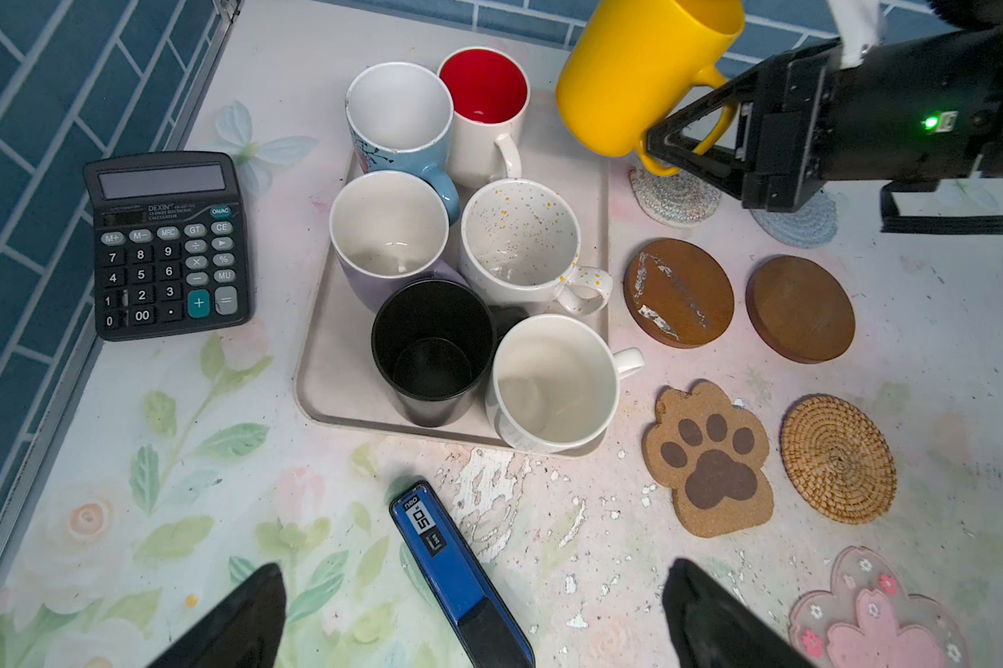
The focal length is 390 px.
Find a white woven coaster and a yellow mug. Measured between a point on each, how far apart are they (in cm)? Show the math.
White woven coaster: pixel (673, 201), depth: about 42.7 cm
Yellow mug: pixel (636, 66), depth: about 23.5 cm
Difference across the image: about 12.2 cm
Depth difference = 42.7 - 23.5 = 19.2 cm
Total distance = sqrt(difference across the image^2 + depth difference^2) = sqrt(12.2^2 + 19.2^2) = 22.7 cm
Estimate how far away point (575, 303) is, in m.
0.331
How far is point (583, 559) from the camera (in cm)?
31.6
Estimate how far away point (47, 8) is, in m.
0.312
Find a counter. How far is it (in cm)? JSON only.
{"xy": [922, 346], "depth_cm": 41.3}
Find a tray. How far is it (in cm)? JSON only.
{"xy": [324, 395], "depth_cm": 33.3}
